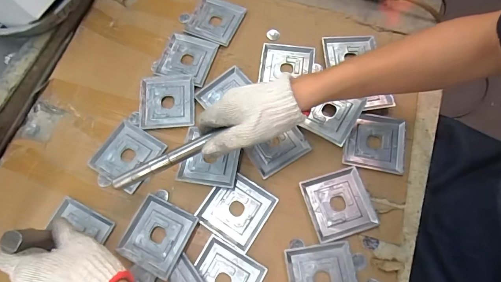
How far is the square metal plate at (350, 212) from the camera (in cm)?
44.0
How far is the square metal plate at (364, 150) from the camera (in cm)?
46.9
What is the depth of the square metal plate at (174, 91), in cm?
50.5
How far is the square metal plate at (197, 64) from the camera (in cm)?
53.3
